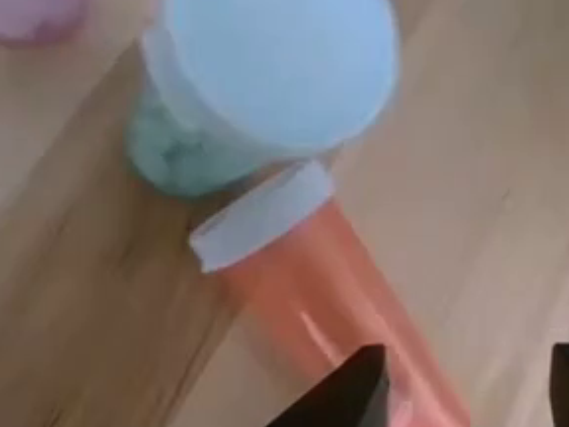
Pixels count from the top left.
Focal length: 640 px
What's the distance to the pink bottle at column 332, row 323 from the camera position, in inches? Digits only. 5.0
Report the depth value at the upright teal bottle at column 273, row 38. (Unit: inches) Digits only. 2.8
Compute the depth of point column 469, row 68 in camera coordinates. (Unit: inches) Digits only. 6.0
